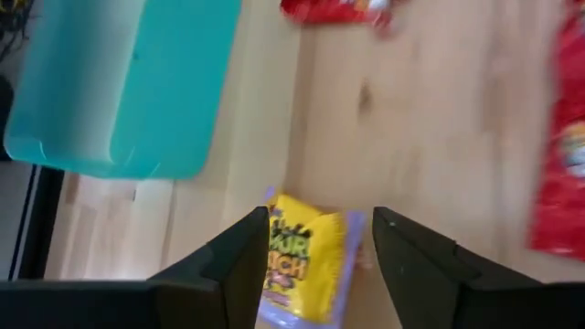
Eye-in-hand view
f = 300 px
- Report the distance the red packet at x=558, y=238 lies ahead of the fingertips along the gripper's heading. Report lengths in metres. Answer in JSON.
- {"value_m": 0.017}
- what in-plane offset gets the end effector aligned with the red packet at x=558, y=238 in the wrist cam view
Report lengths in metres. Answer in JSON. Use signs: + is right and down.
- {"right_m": 0.109, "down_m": 0.020}
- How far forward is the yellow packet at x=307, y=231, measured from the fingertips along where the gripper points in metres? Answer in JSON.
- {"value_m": 0.046}
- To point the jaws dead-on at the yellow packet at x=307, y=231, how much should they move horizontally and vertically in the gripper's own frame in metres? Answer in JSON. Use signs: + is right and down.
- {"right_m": -0.003, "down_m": 0.034}
